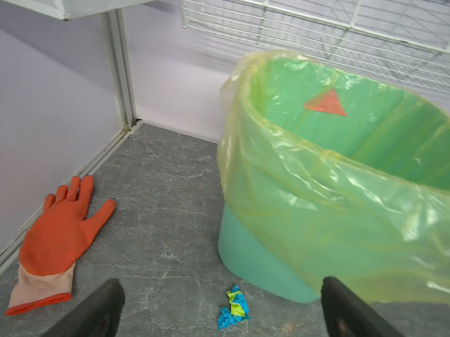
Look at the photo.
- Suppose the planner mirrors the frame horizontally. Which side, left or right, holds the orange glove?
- right
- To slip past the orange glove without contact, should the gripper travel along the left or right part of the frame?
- right
